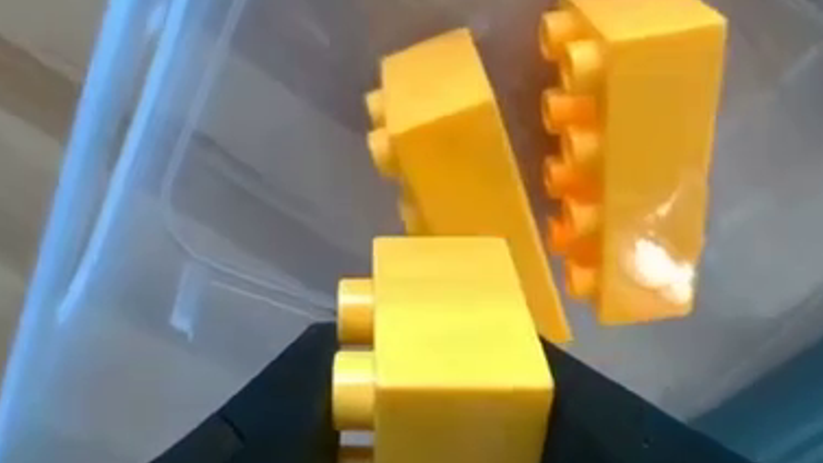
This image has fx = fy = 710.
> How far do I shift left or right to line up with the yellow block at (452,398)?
Right: 0.1 cm.
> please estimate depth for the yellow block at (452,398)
8.0 cm.
